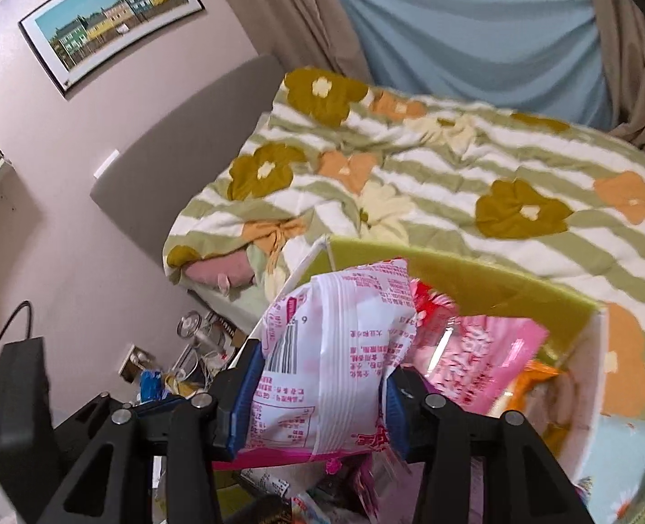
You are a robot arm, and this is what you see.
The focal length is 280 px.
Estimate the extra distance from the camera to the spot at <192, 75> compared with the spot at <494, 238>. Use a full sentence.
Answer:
From the camera, the spot at <192, 75> is more distant than the spot at <494, 238> by 42.2 cm.
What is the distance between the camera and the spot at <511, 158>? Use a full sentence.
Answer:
From the viewpoint of this photo, the spot at <511, 158> is 61.9 cm away.
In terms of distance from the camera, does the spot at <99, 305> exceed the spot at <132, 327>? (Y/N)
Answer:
N
